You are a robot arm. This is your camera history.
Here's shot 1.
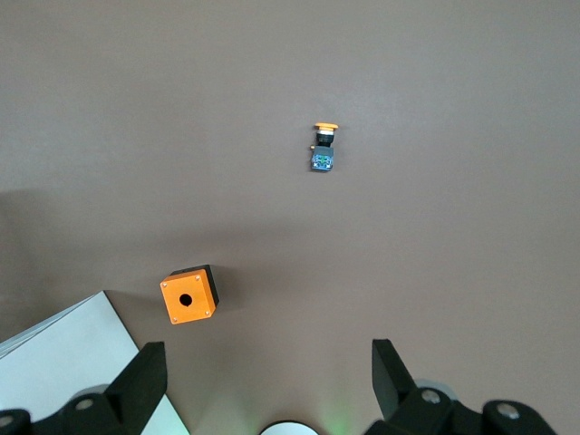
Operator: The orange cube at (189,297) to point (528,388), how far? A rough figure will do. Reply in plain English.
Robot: Best guess: 26 inches.
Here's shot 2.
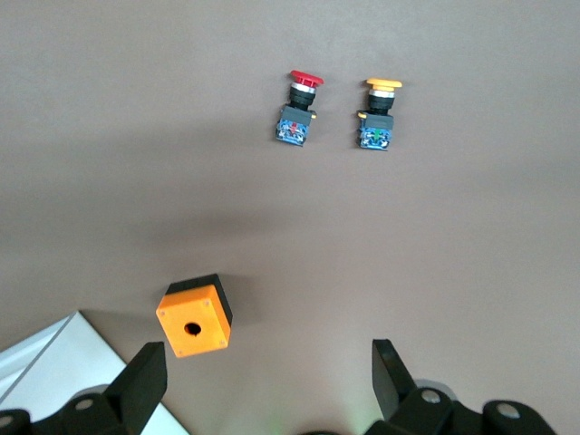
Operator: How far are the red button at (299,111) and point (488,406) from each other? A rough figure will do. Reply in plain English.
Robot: The distance is about 14 inches.
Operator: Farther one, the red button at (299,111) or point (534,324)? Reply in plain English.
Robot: Looks like point (534,324).
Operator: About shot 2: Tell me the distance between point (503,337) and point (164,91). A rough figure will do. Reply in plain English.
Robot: The distance is about 24 inches.
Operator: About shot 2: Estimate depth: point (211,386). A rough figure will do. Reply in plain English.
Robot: Depth: 22 inches.
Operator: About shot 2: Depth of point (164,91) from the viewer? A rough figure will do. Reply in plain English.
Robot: Approximately 16 inches.
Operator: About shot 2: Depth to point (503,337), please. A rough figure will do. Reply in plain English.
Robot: It's roughly 22 inches from the lens.
